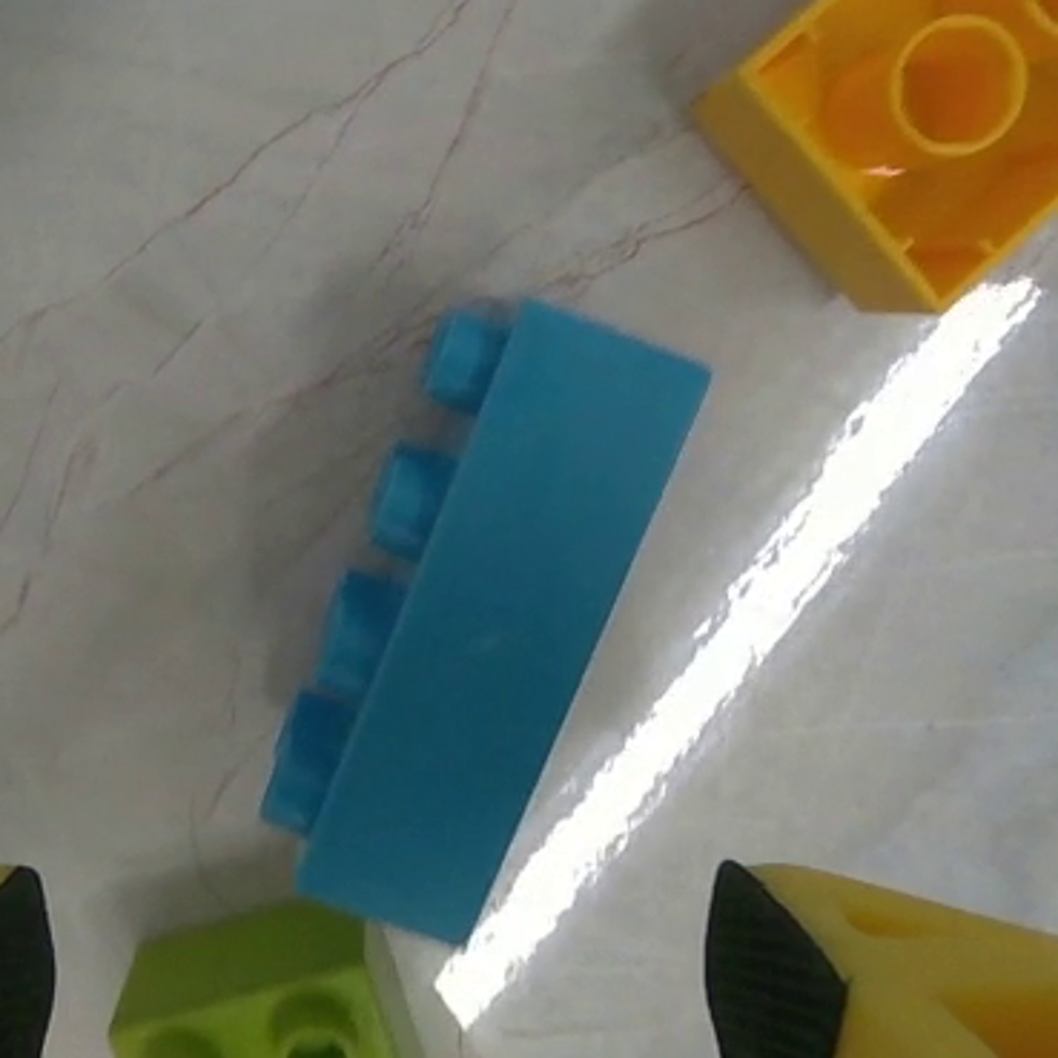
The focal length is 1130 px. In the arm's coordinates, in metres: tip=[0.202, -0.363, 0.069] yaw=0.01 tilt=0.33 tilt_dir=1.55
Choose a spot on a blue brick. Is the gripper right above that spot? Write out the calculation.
Blue brick: pixel (417, 741)
Going straight down, the gripper lands at: (376, 830)
Error right in the image ~ 0.004 m
Error up in the image ~ 0.009 m
Image right, in the arm's axes = (cos(yaw), sin(yaw)) = (cos(0.01), sin(0.01)) = (1.000, 0.010)
Image up, in the arm's axes = (-sin(yaw), cos(yaw)) = (-0.010, 1.000)
Move = error right * image right + error up * image up = 0.004 * (1.000, 0.010) + 0.009 * (-0.010, 1.000) = (0.004, 0.009) m
Goal = tip + move = (0.202, -0.363) + (0.004, 0.009) = (0.206, -0.354) m
Distance to move = sqrt(0.004**2 + 0.009**2) = 0.010 m
Lined up (within 0.02 m)? 0.010 < 0.02, so yes
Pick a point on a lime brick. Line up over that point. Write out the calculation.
Lime brick: pixel (262, 1027)
Going straight down, the gripper lands at: (376, 830)
Error right in the image ~ -0.013 m
Error up in the image ~ -0.030 m
Image right, in the arm's axes = (cos(yaw), sin(yaw)) = (cos(0.01), sin(0.01)) = (1.000, 0.010)
Image up, in the arm's axes = (-sin(yaw), cos(yaw)) = (-0.010, 1.000)
Move = error right * image right + error up * image up = -0.013 * (1.000, 0.010) + (-0.030) * (-0.010, 1.000) = (-0.013, -0.030) m
Goal = tip + move = (0.202, -0.363) + (-0.013, -0.030) = (0.189, -0.393) m
Distance to move = sqrt((-0.013)**2 + (-0.030)**2) = 0.033 m
Lined up before the move (within 0.02 m)? 0.033 >= 0.02, so no
